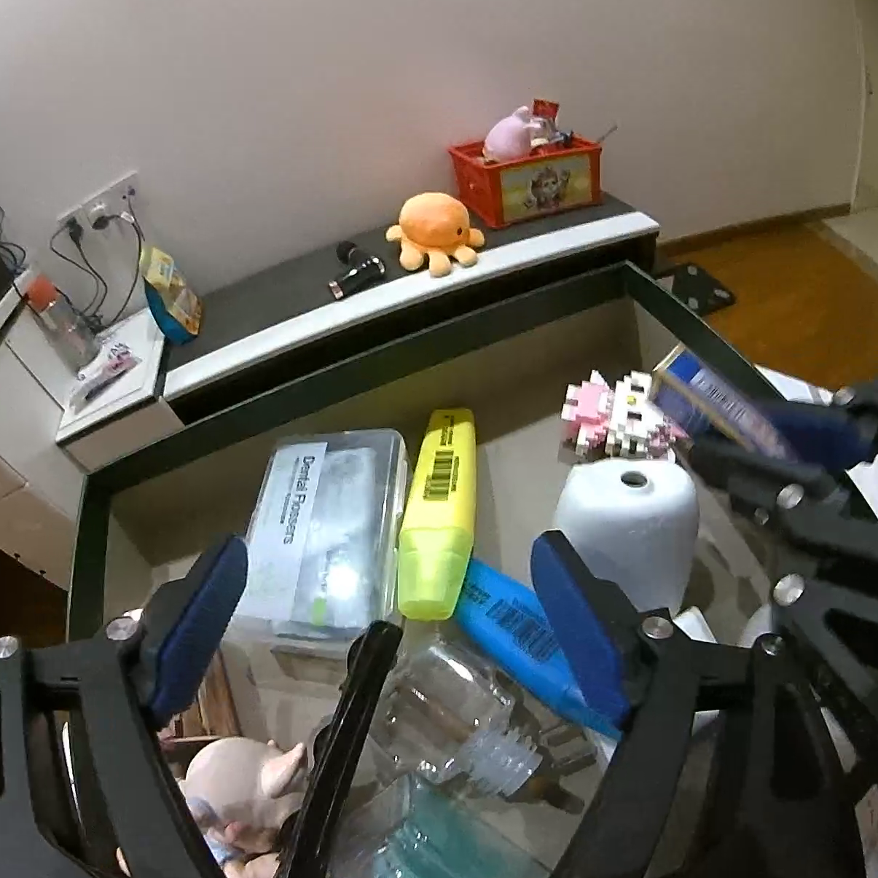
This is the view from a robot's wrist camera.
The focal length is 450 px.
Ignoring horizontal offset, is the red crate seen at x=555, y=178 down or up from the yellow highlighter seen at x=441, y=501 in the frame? up
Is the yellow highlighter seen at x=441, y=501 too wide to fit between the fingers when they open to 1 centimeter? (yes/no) yes
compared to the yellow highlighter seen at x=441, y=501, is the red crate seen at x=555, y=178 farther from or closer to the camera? farther
